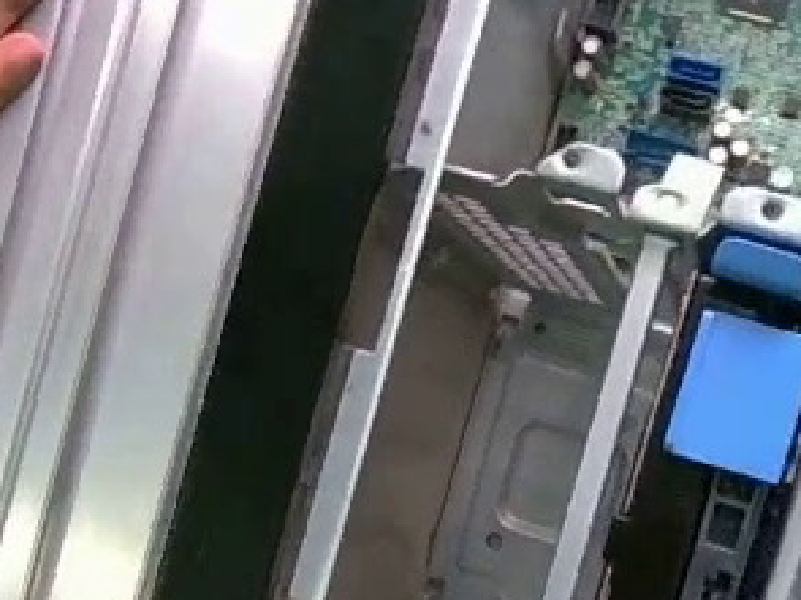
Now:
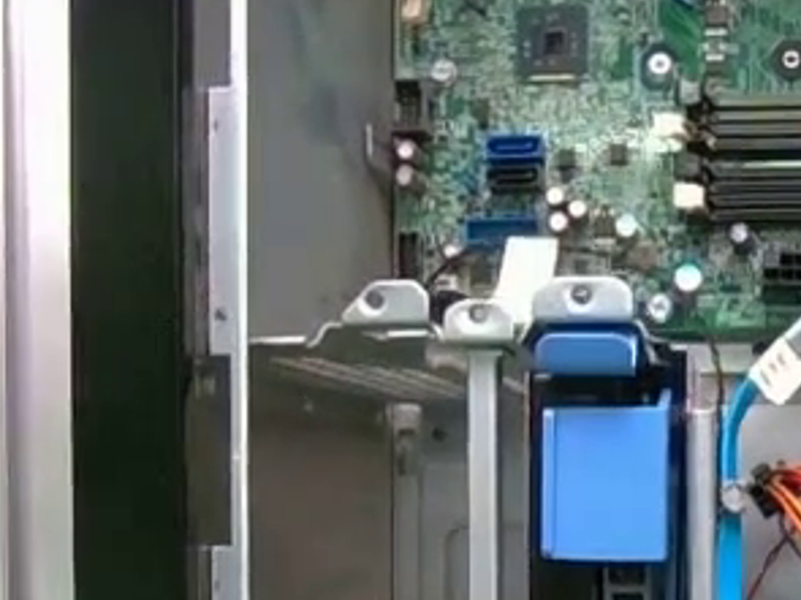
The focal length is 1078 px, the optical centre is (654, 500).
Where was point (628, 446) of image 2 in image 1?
[774, 366]
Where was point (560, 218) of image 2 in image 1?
[721, 153]
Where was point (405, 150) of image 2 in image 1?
[590, 45]
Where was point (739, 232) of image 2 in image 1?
out of view
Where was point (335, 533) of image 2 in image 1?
[427, 389]
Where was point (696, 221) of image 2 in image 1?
out of view
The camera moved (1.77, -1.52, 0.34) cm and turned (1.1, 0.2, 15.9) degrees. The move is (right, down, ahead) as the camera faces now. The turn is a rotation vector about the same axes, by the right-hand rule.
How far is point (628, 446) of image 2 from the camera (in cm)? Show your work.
In image 1: (774, 366)
Lens distortion: small
Without the rotation = (774, 366) rotated by (-1.1, -0.2, -15.9) degrees = (732, 360)
Parallax in x = 732 - 628 = 104 px
Pixels from centre = 732 - 654 = 78 px
Depth = (focal length * move right - pixels from centre * move ahead) / parallax = (1078 * 1.77 - 78 * 0.34) / 104 = (1908.06 - 26.52) / 104 = 1881.54 / 104 = 18.1 cm
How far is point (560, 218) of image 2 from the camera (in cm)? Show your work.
In image 1: (721, 153)
Lens distortion: small
Without the rotation = (721, 153) rotated by (-1.1, -0.2, -15.9) degrees = (623, 171)
Parallax in x = 623 - 560 = 63 px
Pixels from centre = 623 - 654 = -31 px
Depth = (focal length * move right - pixels from centre * move ahead) / parallax = (1078 * 1.77 - (-31) * 0.34) / 63 = (1908.06 - (-10.54)) / 63 = 1918.6 / 63 = 30.5 cm
